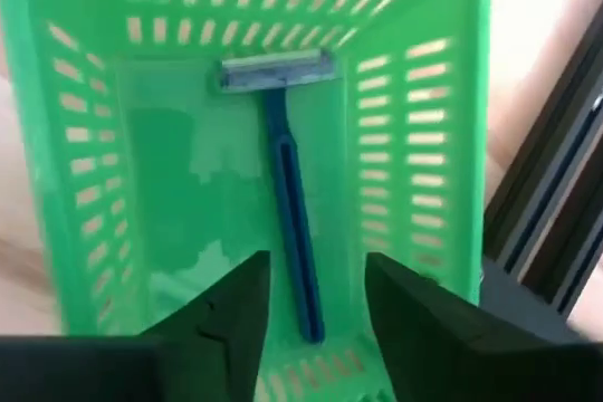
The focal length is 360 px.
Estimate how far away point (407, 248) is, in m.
0.128
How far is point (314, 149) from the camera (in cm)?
13.9
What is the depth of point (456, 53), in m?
0.099
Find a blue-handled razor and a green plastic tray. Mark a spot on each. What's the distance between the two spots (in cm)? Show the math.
Blue-handled razor: pixel (285, 191), depth ≈ 13.0 cm
Green plastic tray: pixel (238, 168), depth ≈ 12.9 cm
Difference in the image plane ≈ 1.9 cm
Depth difference = 13.0 − 12.9 = 0.1 cm
Distance = √(difference in the image plane² + depth difference²) = √(1.9² + 0.1²) = 1.9 cm
